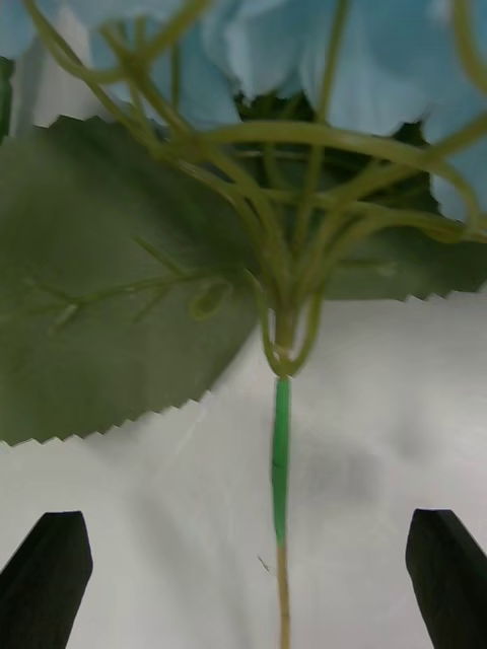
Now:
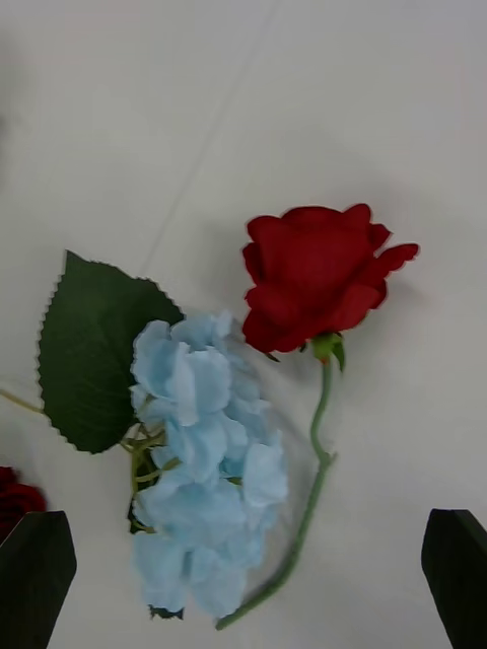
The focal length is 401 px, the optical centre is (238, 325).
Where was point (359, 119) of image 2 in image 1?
out of view
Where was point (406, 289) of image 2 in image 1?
out of view
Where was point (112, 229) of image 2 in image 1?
out of view
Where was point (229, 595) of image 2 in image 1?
out of view
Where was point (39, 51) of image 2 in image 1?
out of view
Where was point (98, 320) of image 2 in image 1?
out of view
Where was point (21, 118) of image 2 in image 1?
out of view
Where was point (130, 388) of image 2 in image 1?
out of view
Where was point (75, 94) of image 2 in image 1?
out of view
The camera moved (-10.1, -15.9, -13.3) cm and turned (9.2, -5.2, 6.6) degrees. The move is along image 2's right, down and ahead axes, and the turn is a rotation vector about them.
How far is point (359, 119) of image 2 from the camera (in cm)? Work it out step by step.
Match in image 1: out of view, so can't triangulate
Estimated depth ≈ 22.0 cm
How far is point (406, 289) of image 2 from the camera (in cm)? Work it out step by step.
Match in image 1: out of view, so can't triangulate
Estimated depth ≈ 22.6 cm
